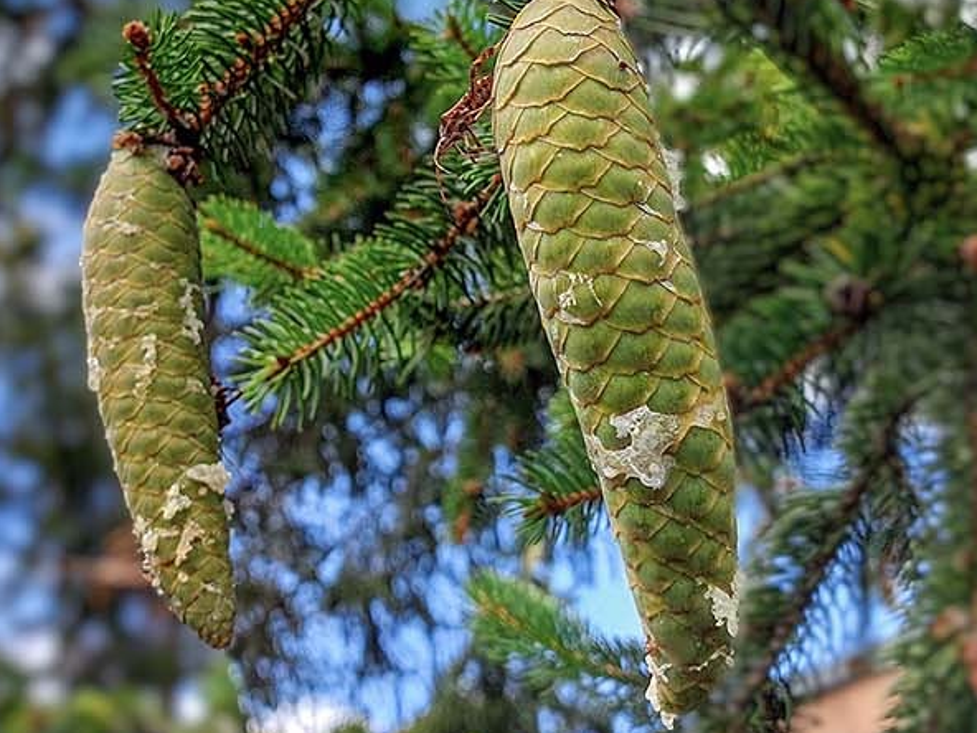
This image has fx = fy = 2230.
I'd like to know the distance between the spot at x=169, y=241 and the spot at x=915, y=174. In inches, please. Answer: 6.1
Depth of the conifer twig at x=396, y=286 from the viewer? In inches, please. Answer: 19.3
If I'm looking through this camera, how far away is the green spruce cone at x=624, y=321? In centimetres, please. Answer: 36.3
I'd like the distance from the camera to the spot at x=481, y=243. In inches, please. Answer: 19.4
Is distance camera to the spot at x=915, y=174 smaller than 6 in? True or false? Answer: false
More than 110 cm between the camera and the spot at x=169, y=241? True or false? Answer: false
